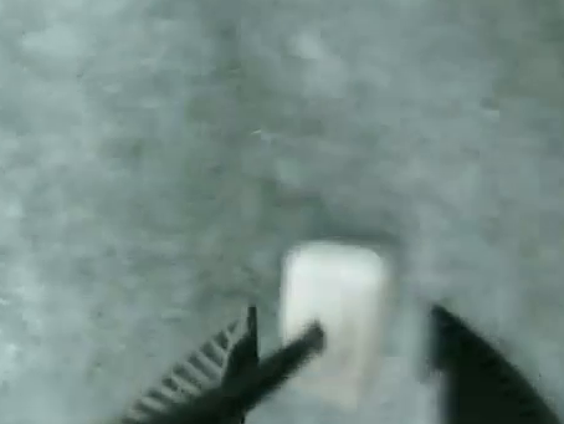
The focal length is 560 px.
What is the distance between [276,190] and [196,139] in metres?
0.020

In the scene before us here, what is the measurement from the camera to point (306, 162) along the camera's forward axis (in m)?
0.121

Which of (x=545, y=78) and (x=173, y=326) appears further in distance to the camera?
(x=173, y=326)

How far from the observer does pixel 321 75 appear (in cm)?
11.6

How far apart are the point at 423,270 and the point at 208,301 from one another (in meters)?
0.049

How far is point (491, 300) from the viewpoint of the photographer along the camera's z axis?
0.124 metres

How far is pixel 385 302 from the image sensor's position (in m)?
0.120

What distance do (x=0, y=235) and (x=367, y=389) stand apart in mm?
91

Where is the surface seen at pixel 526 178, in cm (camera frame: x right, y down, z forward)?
(5.1, -0.7, 11.7)

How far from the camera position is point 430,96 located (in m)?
0.115

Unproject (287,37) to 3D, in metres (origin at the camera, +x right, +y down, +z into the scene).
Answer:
(0.001, -0.035, 0.115)

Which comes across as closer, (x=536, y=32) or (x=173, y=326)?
(x=536, y=32)

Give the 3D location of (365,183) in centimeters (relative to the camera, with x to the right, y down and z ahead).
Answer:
(1.8, -0.6, 12.1)

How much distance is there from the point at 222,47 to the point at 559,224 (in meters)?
0.080

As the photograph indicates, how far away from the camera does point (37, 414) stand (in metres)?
0.143

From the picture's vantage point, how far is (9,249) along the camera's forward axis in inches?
5.26

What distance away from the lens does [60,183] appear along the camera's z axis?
0.128 m

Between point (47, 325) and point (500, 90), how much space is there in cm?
11.5

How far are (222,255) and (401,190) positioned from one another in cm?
4.2

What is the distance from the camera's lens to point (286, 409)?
0.440 feet
